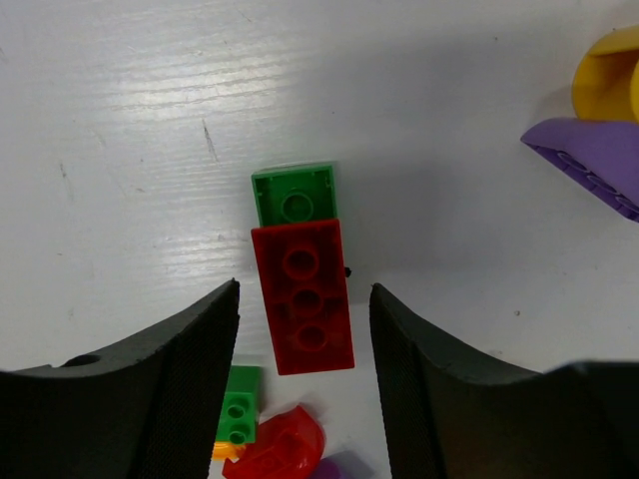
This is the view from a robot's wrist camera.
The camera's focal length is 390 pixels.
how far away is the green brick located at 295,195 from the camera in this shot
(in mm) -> approximately 143 millimeters
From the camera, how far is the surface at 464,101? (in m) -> approximately 0.152 meters
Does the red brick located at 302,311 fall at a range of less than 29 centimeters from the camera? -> yes
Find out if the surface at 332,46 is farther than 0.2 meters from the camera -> no
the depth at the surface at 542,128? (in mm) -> approximately 149 millimeters
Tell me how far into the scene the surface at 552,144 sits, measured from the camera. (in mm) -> approximately 138 millimeters
